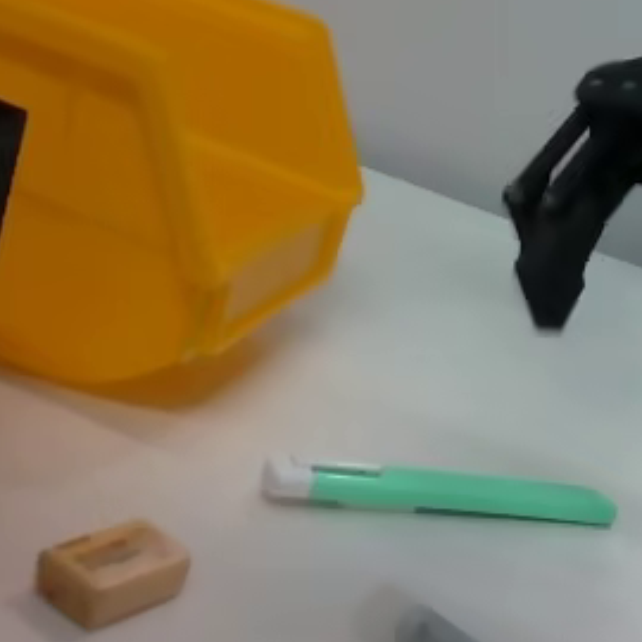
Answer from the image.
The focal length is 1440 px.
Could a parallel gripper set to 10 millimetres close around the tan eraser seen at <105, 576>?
Nope

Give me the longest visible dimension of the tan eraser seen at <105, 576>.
3.6 centimetres

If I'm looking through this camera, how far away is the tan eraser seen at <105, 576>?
36.3 centimetres

